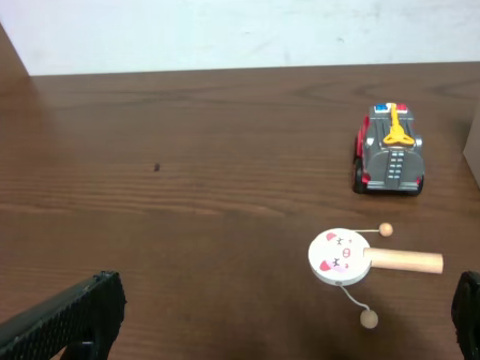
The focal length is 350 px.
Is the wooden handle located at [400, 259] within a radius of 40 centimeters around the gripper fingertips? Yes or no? Yes.
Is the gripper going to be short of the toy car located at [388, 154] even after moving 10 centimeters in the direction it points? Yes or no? Yes.
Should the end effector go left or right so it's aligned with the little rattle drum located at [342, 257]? It's right for the little rattle drum located at [342, 257].
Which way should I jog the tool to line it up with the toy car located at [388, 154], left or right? The toy car located at [388, 154]? right.
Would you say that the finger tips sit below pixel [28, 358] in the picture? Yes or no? No.
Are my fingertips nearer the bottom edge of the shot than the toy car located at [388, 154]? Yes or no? Yes.
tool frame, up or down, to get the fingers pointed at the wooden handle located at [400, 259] For pointing at the wooden handle located at [400, 259], the required vertical shift in the gripper's frame is down.
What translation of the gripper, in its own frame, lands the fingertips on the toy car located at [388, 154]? In the end effector's own frame, reaching the toy car located at [388, 154] takes a move of 9 centimeters right, 5 centimeters down and 21 centimeters forward.
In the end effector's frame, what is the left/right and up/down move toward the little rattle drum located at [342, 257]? To line the gripper up with the little rattle drum located at [342, 257] in its own frame, it should move 5 centimeters right and 12 centimeters down.
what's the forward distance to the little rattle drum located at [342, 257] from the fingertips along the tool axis 15 centimeters in the pointing direction.
